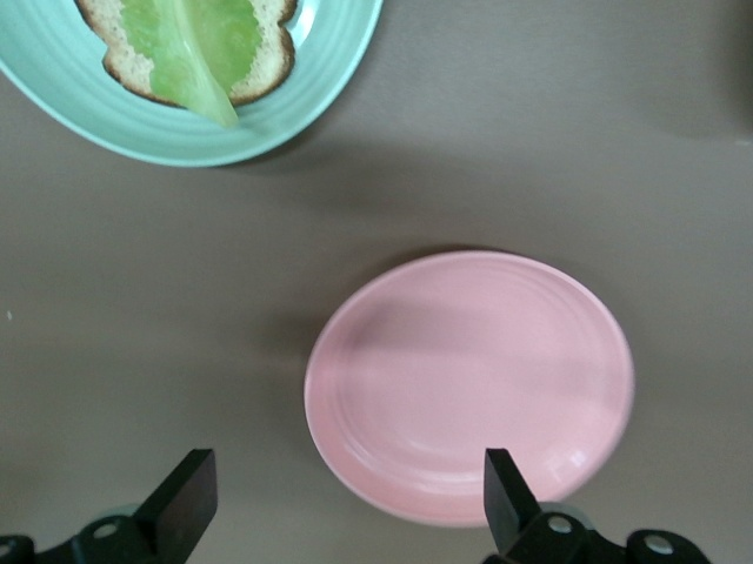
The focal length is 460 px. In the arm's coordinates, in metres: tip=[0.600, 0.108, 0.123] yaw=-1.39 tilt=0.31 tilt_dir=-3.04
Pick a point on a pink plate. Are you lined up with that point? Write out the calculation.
Pink plate: pixel (468, 351)
Spot straight below the gripper: (366, 316)
Error right in the picture ≈ 0.064 m
Error up in the picture ≈ -0.032 m
Picture right, in the arm's axes = (cos(yaw), sin(yaw)) = (cos(-1.39), sin(-1.39)) = (0.180, -0.984)
Picture up, in the arm's axes = (-sin(yaw), cos(yaw)) = (0.984, 0.180)
Move = error right × picture right + error up × picture up = 0.064 × (0.180, -0.984) + (-0.032) × (0.984, 0.180) = (-0.020, -0.069) m
Target = tip + move = (0.600, 0.108) + (-0.020, -0.069) = (0.580, 0.039) m
Length of the move = √((-0.020)² + (-0.069)²) = 0.072 m
Lined up (within 0.02 m)? 0.072 ≥ 0.02, so no
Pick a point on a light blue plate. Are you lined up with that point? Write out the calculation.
Light blue plate: pixel (51, 52)
Spot straight below the gripper: (366, 316)
Error right in the picture ≈ -0.151 m
Error up in the picture ≈ 0.145 m
Picture right, in the arm's axes = (cos(yaw), sin(yaw)) = (cos(-1.39), sin(-1.39)) = (0.180, -0.984)
Picture up, in the arm's axes = (-sin(yaw), cos(yaw)) = (0.984, 0.180)
Move = error right × picture right + error up × picture up = -0.151 × (0.180, -0.984) + 0.145 × (0.984, 0.180) = (0.116, 0.175) m
Target = tip + move = (0.600, 0.108) + (0.116, 0.175) = (0.716, 0.283) m
Length of the move = √(0.116² + 0.175²) = 0.210 m
Lined up (within 0.02 m)? 0.210 ≥ 0.02, so no
